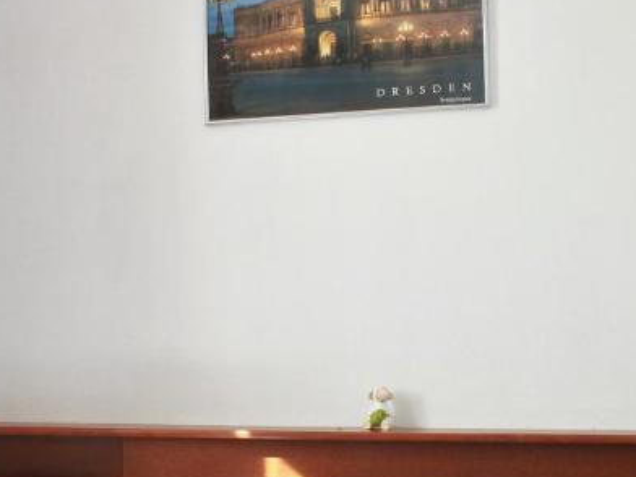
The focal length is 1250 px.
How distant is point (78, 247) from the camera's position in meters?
3.09

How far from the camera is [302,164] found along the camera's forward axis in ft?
9.74

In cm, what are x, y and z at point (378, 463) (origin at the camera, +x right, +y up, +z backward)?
(13, -50, -275)

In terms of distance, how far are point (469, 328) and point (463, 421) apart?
8.3 inches

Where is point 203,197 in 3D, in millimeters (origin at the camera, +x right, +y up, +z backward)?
(-276, 98, -3022)

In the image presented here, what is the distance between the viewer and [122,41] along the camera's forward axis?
3114 millimetres

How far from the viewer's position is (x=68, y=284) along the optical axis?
3.08m

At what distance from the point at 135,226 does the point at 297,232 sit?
41cm

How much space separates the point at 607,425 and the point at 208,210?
106 cm

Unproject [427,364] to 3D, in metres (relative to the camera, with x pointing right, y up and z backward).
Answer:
(0.25, -0.29, -2.85)

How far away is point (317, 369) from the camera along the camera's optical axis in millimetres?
2906

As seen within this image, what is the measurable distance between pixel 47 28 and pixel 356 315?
107cm

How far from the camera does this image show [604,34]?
2819 millimetres

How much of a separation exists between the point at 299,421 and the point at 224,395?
0.19 meters

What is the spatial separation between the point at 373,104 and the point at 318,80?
0.15m

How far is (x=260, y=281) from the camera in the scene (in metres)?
2.96

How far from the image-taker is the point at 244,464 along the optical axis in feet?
9.28

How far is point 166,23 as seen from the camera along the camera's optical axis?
3092 millimetres
